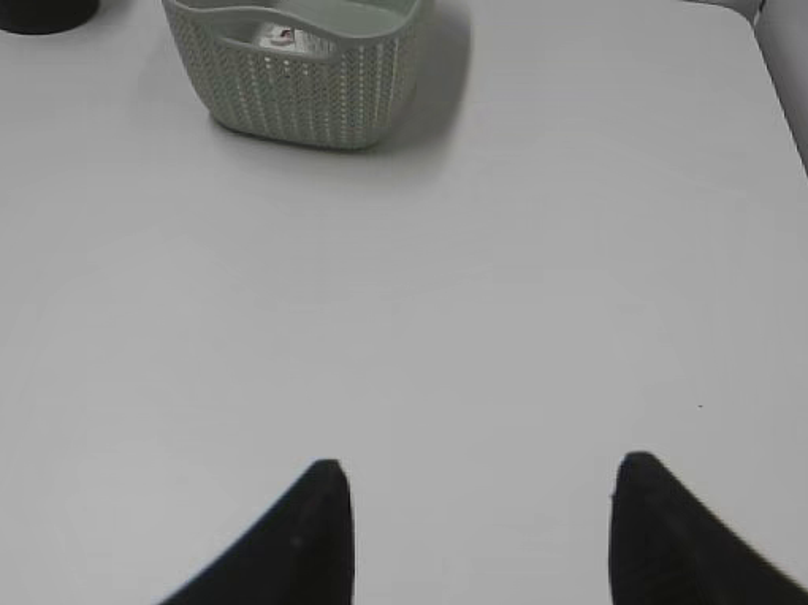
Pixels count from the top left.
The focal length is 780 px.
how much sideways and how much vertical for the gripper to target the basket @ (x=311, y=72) Left 9.4 centimetres / up 3.4 centimetres
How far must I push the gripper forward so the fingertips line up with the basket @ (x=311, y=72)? 37.3 centimetres
